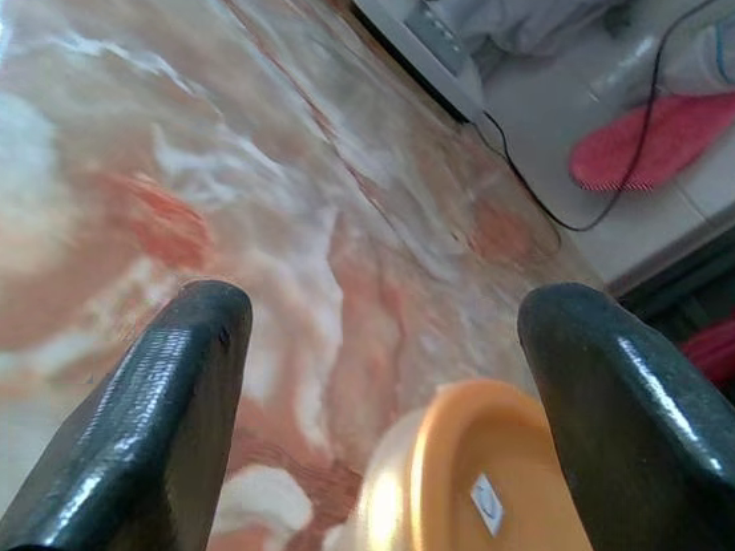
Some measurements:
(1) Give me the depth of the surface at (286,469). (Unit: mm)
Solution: 156 mm
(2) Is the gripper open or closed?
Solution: It is open.
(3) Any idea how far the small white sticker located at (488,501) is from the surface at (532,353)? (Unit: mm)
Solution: 48 mm
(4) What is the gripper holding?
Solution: Nothing.
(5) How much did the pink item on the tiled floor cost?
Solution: The photo can't show what the pink item cost, so I can't tell.
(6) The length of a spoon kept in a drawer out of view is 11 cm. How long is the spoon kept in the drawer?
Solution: The spoon is 11 cm long.
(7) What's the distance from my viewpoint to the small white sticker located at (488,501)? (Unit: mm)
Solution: 127 mm
